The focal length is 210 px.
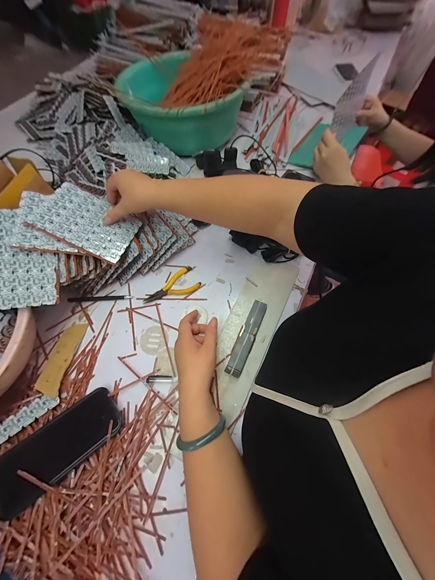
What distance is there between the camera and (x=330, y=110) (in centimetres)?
73.2

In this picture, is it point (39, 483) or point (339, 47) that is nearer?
point (39, 483)

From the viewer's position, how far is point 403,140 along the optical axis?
25.88 inches

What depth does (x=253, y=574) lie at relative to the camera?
0.201 metres

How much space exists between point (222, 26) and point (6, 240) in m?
0.927

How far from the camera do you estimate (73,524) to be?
11.04 inches

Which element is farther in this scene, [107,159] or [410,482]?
[107,159]

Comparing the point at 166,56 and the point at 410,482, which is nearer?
the point at 410,482

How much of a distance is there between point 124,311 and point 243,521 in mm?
362

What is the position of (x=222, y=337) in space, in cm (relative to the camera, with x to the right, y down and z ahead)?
(0.9, 8.9, 38.4)

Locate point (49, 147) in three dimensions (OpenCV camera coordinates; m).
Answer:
(-0.536, -0.454, 0.656)

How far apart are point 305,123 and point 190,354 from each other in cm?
88.5

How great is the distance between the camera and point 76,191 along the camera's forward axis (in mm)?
390

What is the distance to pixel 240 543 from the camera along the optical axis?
0.216 meters

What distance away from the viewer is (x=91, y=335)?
1.325 feet

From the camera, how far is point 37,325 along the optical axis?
0.419m

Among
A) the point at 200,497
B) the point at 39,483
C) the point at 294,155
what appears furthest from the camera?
the point at 294,155

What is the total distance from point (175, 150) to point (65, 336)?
1.864 feet

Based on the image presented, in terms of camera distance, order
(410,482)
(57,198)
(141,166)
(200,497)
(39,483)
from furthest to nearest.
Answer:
(141,166)
(57,198)
(39,483)
(200,497)
(410,482)

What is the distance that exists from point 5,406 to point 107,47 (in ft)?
4.501

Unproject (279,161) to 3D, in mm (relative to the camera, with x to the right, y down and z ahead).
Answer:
(179, -373, 597)

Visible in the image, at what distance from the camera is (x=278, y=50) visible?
68.0 centimetres

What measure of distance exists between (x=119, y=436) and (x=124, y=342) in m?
0.153
